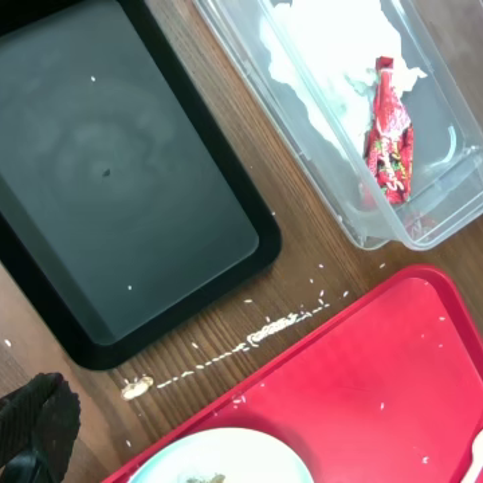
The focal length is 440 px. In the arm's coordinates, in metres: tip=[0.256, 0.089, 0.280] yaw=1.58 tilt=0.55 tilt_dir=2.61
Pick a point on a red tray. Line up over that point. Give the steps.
Red tray: pixel (372, 396)
Where the gripper would land: (181, 282)
Gap right in the picture ≈ 0.186 m
Gap up in the picture ≈ -0.116 m
Picture right, in the arm's axes = (cos(yaw), sin(yaw)) = (cos(1.58), sin(1.58)) = (-0.009, 1.000)
Picture up, in the arm's axes = (-sin(yaw), cos(yaw)) = (-1.000, -0.009)
Move = gap right * picture right + gap up * picture up = 0.186 * (-0.009, 1.000) + (-0.116) * (-1.000, -0.009) = (0.114, 0.187) m
New position = tip + move = (0.256, 0.089) + (0.114, 0.187) = (0.370, 0.276) m
Distance to move = sqrt(0.114^2 + 0.187^2) = 0.219 m
Lined up already (within 0.02 m)? 0.219 >= 0.02, so no
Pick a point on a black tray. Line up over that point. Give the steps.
Black tray: pixel (57, 120)
Where the gripper would land: (181, 282)
Gap right in the picture ≈ -0.099 m
Gap up in the picture ≈ 0.132 m
Picture right, in the arm's axes = (cos(yaw), sin(yaw)) = (cos(1.58), sin(1.58)) = (-0.009, 1.000)
Picture up, in the arm's axes = (-sin(yaw), cos(yaw)) = (-1.000, -0.009)
Move = gap right * picture right + gap up * picture up = -0.099 * (-0.009, 1.000) + 0.132 * (-1.000, -0.009) = (-0.131, -0.100) m
New position = tip + move = (0.256, 0.089) + (-0.131, -0.100) = (0.125, -0.011) m
Distance to move = sqrt((-0.131)^2 + (-0.100)^2) = 0.165 m
Lined up already (within 0.02 m)? 0.165 >= 0.02, so no
